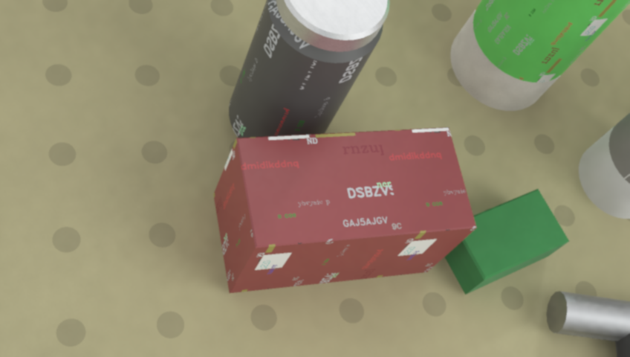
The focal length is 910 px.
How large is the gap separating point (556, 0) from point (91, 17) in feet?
0.974

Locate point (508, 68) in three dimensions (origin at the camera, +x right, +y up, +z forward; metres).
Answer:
(0.130, 0.074, 0.614)

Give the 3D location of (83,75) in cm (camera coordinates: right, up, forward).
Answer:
(-14.7, 6.5, 57.9)

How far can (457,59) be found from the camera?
0.653 m

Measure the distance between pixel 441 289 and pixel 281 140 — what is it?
0.507ft

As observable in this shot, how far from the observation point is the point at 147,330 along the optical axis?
521 millimetres

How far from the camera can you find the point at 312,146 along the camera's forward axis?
0.510 m

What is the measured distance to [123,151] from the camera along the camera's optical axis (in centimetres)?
56.4

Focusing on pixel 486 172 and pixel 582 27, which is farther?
pixel 486 172

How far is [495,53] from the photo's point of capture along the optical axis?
613 millimetres

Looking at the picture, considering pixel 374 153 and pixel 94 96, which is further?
pixel 94 96

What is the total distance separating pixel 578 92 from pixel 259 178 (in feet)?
0.991

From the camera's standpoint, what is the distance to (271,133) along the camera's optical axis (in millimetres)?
555

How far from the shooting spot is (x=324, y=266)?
1.737ft

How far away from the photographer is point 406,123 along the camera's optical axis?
2.064ft

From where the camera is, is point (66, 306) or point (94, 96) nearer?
point (66, 306)

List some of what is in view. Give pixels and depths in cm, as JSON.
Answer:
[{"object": "block", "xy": [506, 241], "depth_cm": 57.3}]

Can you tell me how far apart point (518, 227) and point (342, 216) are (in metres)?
0.142
